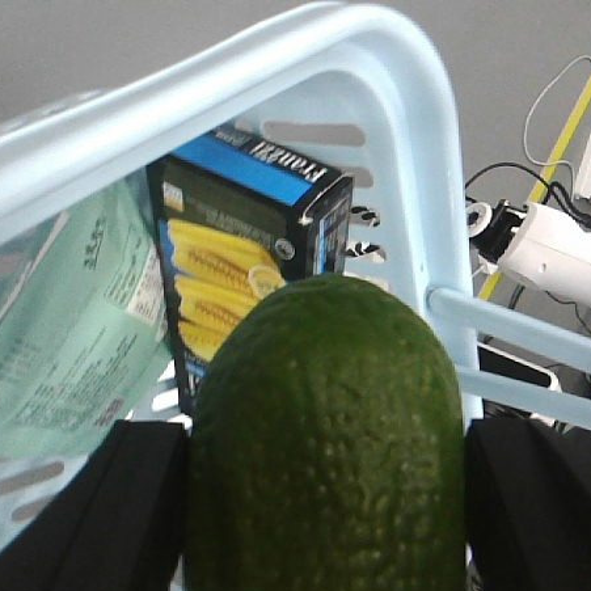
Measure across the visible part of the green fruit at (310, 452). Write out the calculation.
Physical size ≈ 4.5 cm
Edges: (190, 452), (463, 452)
Apparent size = 463 − 190 = 273 px
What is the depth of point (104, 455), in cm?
9.8
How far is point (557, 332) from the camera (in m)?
0.270
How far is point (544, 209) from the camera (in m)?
0.757
